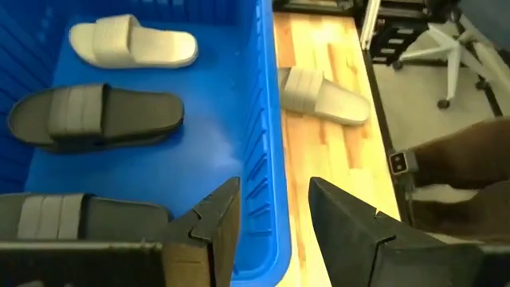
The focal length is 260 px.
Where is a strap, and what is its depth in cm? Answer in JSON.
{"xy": [50, 216], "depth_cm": 33.2}
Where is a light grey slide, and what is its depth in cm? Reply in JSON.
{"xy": [312, 96], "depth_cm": 52.8}
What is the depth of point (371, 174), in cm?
55.6
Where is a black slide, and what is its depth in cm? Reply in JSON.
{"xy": [84, 118], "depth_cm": 39.2}
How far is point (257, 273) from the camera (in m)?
0.28
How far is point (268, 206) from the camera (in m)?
0.32
